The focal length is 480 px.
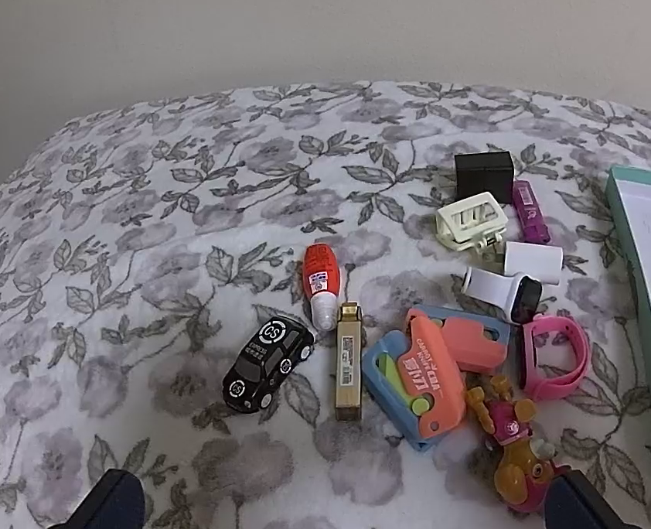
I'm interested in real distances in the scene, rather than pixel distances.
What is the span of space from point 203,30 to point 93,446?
623 mm

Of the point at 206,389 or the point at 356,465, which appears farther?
the point at 206,389

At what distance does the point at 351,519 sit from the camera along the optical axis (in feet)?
0.780

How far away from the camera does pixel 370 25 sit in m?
0.600

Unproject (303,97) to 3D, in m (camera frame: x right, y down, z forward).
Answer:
(-0.031, -0.231, 0.630)

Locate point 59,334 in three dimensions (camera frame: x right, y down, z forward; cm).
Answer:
(-24.6, 5.6, 38.5)

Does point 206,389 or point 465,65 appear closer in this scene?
point 206,389

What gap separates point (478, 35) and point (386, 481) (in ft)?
1.833

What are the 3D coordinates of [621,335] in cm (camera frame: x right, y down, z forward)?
(21.2, 4.4, 29.2)

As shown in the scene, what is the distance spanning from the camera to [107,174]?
58.6cm

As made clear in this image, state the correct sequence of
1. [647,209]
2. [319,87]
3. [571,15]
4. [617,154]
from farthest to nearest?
[319,87] → [571,15] → [617,154] → [647,209]

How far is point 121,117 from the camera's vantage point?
2.398 ft

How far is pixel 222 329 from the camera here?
355 millimetres

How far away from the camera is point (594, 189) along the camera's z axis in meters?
0.406

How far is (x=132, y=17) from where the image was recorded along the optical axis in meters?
0.675

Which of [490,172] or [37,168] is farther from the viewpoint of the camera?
[37,168]

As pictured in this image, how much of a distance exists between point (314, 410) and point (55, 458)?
0.665 ft

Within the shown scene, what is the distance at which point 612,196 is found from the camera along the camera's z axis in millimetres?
370

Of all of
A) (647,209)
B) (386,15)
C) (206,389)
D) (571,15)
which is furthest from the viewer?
(386,15)

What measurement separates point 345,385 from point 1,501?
0.284 m

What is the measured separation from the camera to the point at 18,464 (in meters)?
0.292

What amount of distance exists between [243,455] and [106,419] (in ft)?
0.385

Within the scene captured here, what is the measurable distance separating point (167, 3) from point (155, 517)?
28.08 inches
